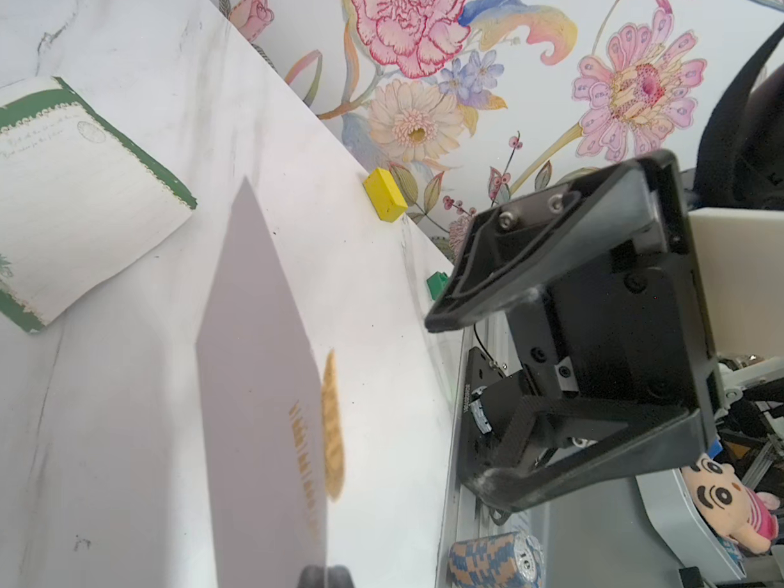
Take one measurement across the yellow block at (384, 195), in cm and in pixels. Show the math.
Actual size: about 6.6 cm
Edges: (372, 172), (397, 218)
Size in pixels = sqrt((397 - 372)^2 + (218 - 172)^2) = 52 px
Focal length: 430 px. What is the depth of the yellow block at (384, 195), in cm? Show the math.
Depth = focal length * actual size / size in pixels = 430 * 6.6 / 52 = 54.6 cm
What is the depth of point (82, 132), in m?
0.316
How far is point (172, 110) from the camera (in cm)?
40.3
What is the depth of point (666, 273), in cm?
14.4
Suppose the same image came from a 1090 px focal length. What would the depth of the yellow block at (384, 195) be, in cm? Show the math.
Depth = focal length * actual size / size in pixels = 1090 * 6.6 / 52 = 138.3 cm
